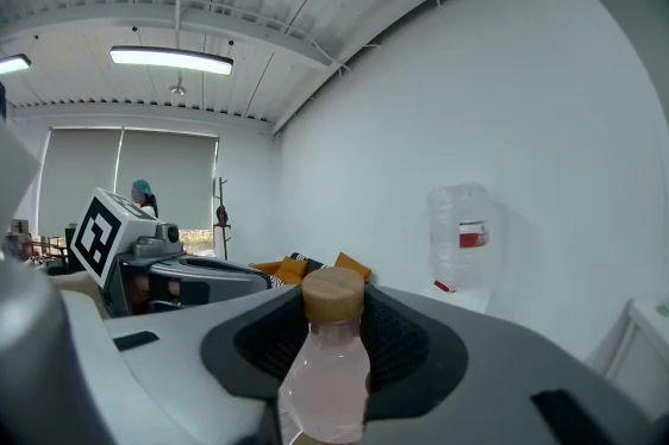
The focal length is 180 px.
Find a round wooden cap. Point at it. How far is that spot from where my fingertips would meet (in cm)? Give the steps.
Where the fingertips would meet: pixel (328, 284), depth ≈ 10.7 cm
Round wooden cap: pixel (335, 294), depth ≈ 7.1 cm
Forward = object depth - fingertip depth = 7.1 - 10.7 = -3.6 cm
Right of the fingertips ≈ 0.5 cm
Down from the fingertips ≈ -1.3 cm
Total distance = √(forward² + right² + down²) = √((-3.6)² + 0.5² + (-1.3)²) = 3.9 cm
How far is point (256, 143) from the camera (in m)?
3.08
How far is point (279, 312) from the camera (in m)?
0.06
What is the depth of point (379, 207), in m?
1.33
